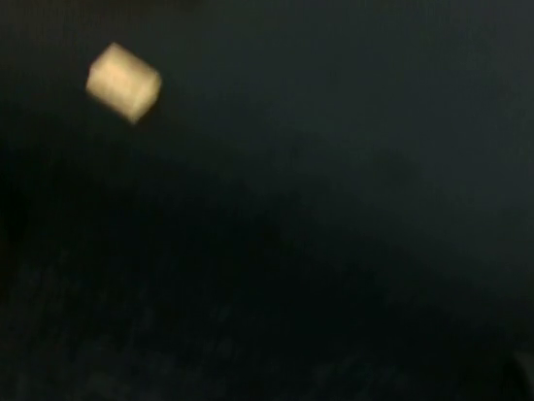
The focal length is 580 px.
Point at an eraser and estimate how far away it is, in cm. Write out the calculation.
Location: (121, 82)
Edge pixels: (108, 106), (140, 59)
Size in the image = sqrt((140 - 108)^2 + (106 - 59)^2) = 57 px
Actual size: about 3.1 cm
Depth = focal length * actual size / size in the image = 580 * 3.1 / 57 = 31.5 cm
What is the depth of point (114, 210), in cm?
30.9
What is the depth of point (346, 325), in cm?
31.8
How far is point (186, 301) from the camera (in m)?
0.307
